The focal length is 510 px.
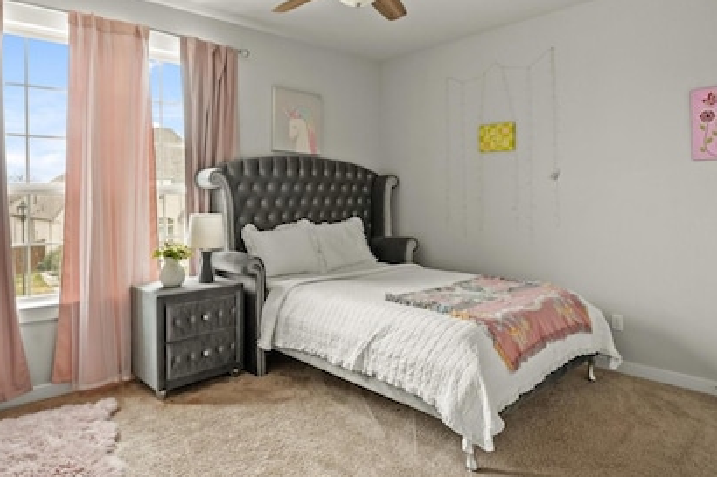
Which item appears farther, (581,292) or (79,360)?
(581,292)

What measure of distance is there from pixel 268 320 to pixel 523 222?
216cm

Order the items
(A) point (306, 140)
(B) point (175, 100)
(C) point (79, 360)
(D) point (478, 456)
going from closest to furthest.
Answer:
(D) point (478, 456) → (C) point (79, 360) → (B) point (175, 100) → (A) point (306, 140)

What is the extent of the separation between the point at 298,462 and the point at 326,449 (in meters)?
0.18

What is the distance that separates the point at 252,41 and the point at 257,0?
55cm

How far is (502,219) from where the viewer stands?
4279 millimetres

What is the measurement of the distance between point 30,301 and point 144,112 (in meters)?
1.41

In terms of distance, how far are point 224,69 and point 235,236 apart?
1300 millimetres

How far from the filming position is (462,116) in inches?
176

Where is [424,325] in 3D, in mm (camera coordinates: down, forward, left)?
(425, 2593, -313)

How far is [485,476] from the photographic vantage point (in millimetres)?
2366

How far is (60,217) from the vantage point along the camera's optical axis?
318 centimetres

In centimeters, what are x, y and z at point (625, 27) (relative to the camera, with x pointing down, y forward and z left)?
(-145, 354, -181)

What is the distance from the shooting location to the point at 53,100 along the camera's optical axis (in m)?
3.09

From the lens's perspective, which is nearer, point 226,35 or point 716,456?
point 716,456

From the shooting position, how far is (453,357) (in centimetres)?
242

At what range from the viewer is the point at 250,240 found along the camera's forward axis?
147 inches

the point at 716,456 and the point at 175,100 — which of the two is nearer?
the point at 716,456

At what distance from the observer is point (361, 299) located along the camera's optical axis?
2.98 m

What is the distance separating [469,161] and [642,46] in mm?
1480

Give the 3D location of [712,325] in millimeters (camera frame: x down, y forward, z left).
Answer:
(522, 3391, -2159)

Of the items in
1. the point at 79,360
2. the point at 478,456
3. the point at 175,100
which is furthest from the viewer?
the point at 175,100

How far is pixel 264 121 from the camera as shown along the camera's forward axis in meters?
4.13
